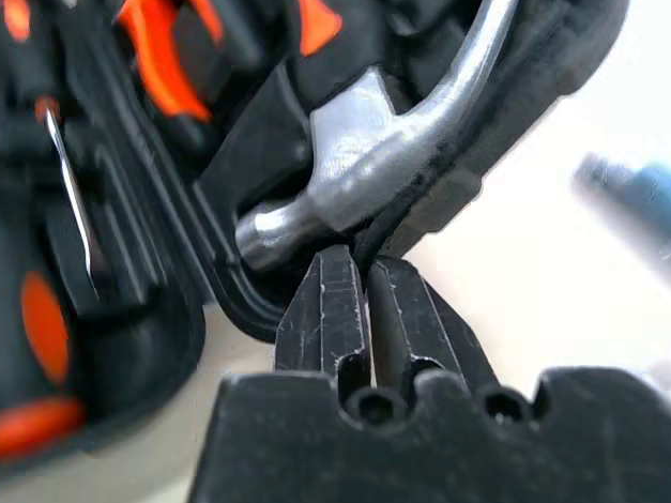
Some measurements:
**Question:** Need depth of the point at (543, 15) from the camera. Reply in plain English.
**Answer:** The image puts the point at (543, 15) at a depth of 9.7cm.

**Question:** What's the depth to the point at (88, 45)? Reply in plain English.
**Answer:** The point at (88, 45) appears at a camera distance of 19.8cm.

**Question:** For my depth test, please say which of the point at (265, 87) and the point at (394, 192) is the farther object. Reply in plain English.
**Answer:** Of the point at (265, 87) and the point at (394, 192), the more distant from the viewpoint is the point at (265, 87).

**Question:** Is the gap between the camera and the point at (45, 479) smaller than 20cm?
**Answer:** yes

**Question:** Kindly provide the distance between the point at (543, 15) and the point at (265, 87). Reply in plain English.
**Answer:** The estimated distance from the point at (265, 87) to the point at (543, 15) is 7.9cm.

**Question:** Under 20cm from the camera, the point at (63, 350)?
**Answer:** yes

**Question:** Determine the distance from the point at (166, 104) to the point at (394, 192). Reply in plain English.
**Answer:** The distance of the point at (166, 104) from the point at (394, 192) is about 11.2cm.

